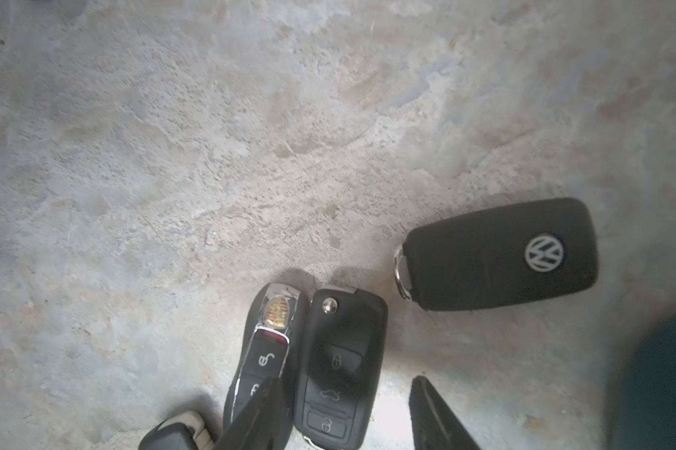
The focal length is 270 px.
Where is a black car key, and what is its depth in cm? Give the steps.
Pixel: (343, 338)
Opposite edges: (301, 363), (378, 377)
Size in pixels = √((378 - 301)² + (377 - 363)²) = 78 px
True size ≈ 3.4 cm
Depth = focal length × true size / size in pixels = 270 × 3.4 / 78 = 11.8 cm
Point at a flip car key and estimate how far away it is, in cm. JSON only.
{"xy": [511, 254], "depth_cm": 9.6}
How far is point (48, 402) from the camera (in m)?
0.165
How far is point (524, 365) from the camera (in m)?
0.115
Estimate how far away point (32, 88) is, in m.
0.159
